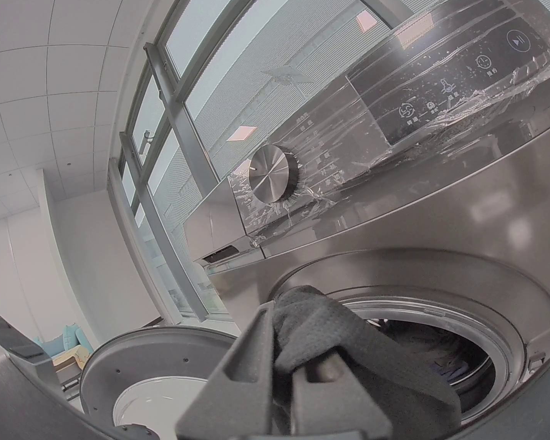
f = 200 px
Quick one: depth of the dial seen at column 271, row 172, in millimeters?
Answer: 197 millimeters or so.
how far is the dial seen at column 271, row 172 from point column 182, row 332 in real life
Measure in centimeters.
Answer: approx 30.2 centimeters
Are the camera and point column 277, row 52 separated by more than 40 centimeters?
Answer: yes
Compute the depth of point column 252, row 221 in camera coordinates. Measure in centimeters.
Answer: Looks like 24.4 centimeters.
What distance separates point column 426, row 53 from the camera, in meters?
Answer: Somewhere near 0.091 meters.
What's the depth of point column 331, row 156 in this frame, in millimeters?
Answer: The camera is 161 millimeters from point column 331, row 156.
